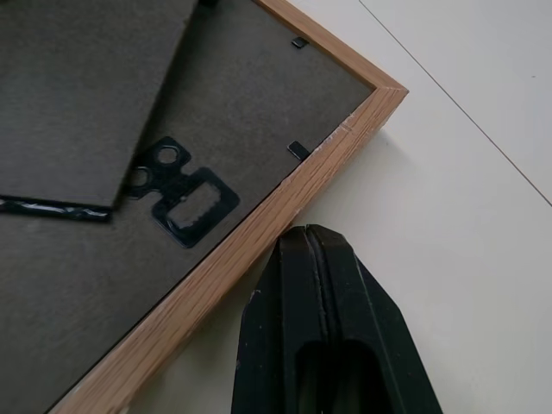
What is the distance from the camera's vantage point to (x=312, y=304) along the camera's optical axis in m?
0.063

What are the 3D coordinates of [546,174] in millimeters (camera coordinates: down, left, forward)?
(-15, -129, 158)

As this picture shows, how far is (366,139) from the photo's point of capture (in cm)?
10.9

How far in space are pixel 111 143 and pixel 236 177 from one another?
3.6cm

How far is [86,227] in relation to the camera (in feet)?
0.276

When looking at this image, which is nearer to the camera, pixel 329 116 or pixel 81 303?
pixel 81 303

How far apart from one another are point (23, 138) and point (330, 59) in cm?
10.1

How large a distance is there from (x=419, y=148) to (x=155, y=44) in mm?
112

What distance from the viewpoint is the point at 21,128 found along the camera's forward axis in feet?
0.297

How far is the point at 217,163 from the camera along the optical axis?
0.326 feet

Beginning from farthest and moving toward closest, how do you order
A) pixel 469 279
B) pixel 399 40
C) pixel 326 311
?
pixel 399 40 > pixel 469 279 > pixel 326 311

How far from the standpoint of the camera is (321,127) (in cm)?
11.0

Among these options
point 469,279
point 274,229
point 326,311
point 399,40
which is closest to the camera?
point 326,311

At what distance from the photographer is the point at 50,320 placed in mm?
74

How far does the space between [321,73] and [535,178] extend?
4.52 inches

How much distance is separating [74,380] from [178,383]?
0.075ft

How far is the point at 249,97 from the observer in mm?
112

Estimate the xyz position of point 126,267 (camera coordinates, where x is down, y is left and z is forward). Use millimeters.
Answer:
(15, 35, 81)

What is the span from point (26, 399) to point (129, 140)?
0.064m

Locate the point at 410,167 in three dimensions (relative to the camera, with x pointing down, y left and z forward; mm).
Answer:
(-16, -58, 140)

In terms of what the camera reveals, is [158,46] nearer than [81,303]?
No

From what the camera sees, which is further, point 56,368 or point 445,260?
point 445,260

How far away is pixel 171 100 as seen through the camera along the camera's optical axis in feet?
0.346
